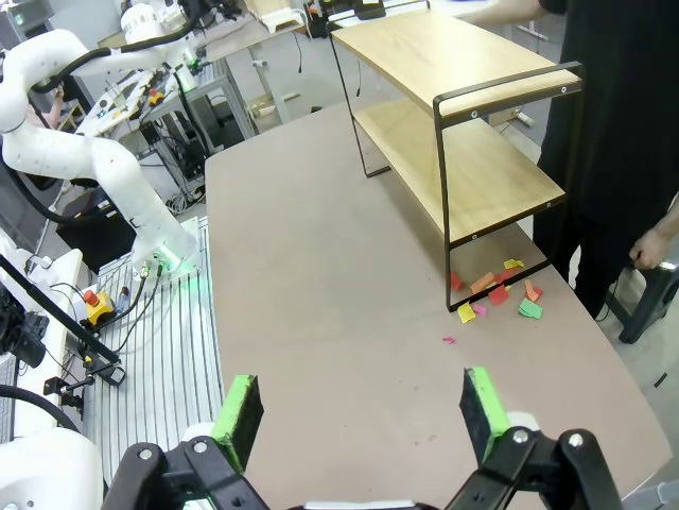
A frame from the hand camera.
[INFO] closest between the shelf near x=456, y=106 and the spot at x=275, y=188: shelf near x=456, y=106
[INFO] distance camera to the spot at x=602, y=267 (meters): 0.619
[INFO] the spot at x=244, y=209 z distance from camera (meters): 0.954
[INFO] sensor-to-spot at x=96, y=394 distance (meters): 0.907
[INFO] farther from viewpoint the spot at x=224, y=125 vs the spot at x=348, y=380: spot at x=224, y=125
